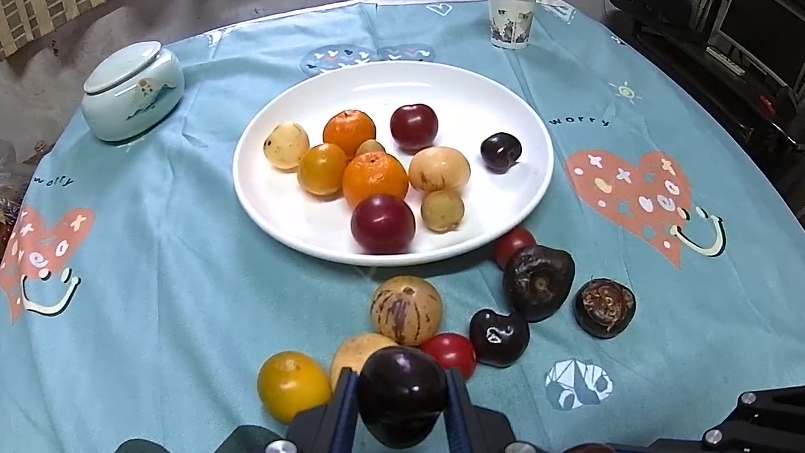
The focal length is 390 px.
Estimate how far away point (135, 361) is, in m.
0.217
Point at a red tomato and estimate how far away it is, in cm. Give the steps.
Pixel: (450, 349)
Edges: (430, 338), (476, 365)
Apparent span = sqrt((476 - 430)^2 + (365 - 338)^2) = 53 px
Physical span: about 2.9 cm
Depth = focal length * physical span / apparent span = 390 * 2.9 / 53 = 21.3 cm
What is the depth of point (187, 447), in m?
0.191
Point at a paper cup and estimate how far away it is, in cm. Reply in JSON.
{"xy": [510, 6], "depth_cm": 40.1}
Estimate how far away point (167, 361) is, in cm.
22.0
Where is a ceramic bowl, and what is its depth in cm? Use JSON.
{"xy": [130, 92], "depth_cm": 31.6}
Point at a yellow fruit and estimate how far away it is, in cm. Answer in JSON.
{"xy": [294, 384], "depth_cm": 18.6}
